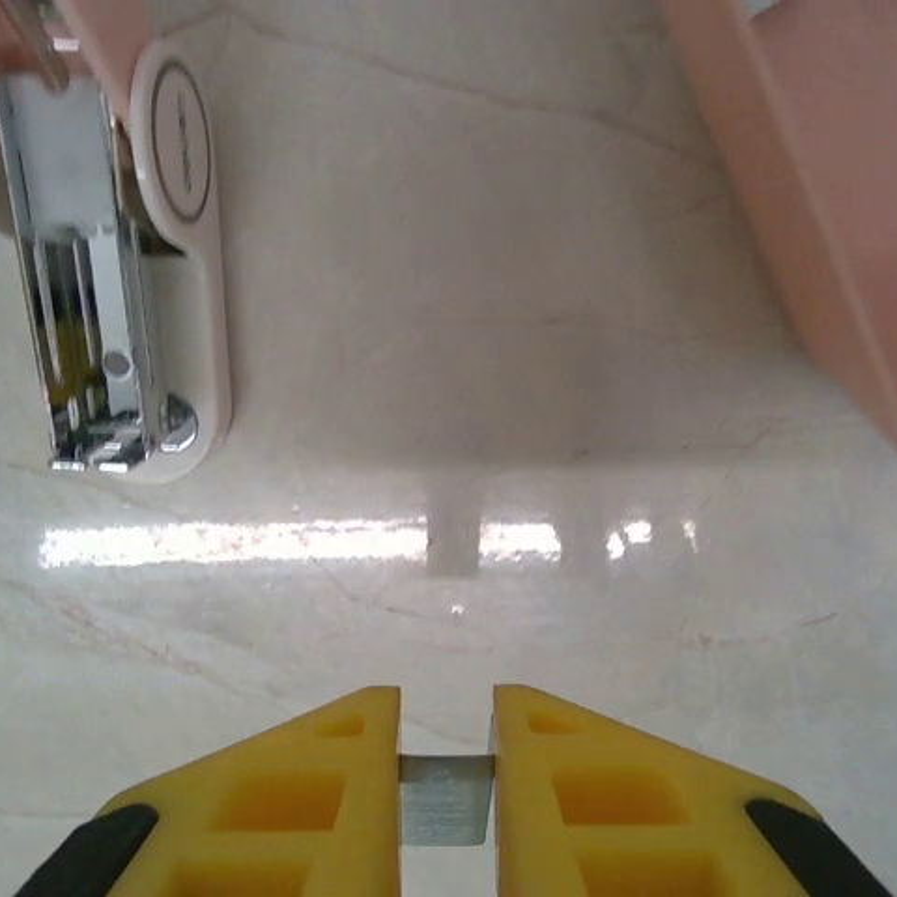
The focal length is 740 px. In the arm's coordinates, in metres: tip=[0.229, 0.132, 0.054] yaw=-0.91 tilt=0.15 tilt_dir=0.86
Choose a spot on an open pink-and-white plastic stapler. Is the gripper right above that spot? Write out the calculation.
Open pink-and-white plastic stapler: at (86, 318)
Where the gripper would land: (449, 565)
Error right in the picture ≈ -0.050 m
Error up in the picture ≈ 0.049 m
Picture right, in the arm's axes = (cos(yaw), sin(yaw)) = (cos(-0.91), sin(-0.91)) = (0.614, -0.790)
Picture up, in the arm's axes = (-sin(yaw), cos(yaw)) = (0.790, 0.614)
Move = error right · picture right + error up · picture up = -0.050 · (0.614, -0.790) + 0.049 · (0.790, 0.614) = (0.008, 0.070) m
Target = tip + move = (0.229, 0.132) + (0.008, 0.070) = (0.237, 0.202) m
Length of the move = √(0.008² + 0.070²) = 0.070 m
Lined up (within 0.02 m)? 0.070 ≥ 0.02, so no
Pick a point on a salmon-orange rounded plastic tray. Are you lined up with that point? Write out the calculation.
Salmon-orange rounded plastic tray: at (890, 243)
Where the gripper would land: (449, 565)
Error right in the picture ≈ 0.070 m
Error up in the picture ≈ 0.057 m
Picture right, in the arm's axes = (cos(yaw), sin(yaw)) = (cos(-0.91), sin(-0.91)) = (0.614, -0.790)
Picture up, in the arm's axes = (-sin(yaw), cos(yaw)) = (0.790, 0.614)
Move = error right · picture right + error up · picture up = 0.070 · (0.614, -0.790) + 0.057 · (0.790, 0.614) = (0.088, -0.020) m
Target = tip + move = (0.229, 0.132) + (0.088, -0.020) = (0.317, 0.112) m
Length of the move = √(0.088² + (-0.020)²) = 0.090 m
Lined up (within 0.02 m)? 0.090 ≥ 0.02, so no
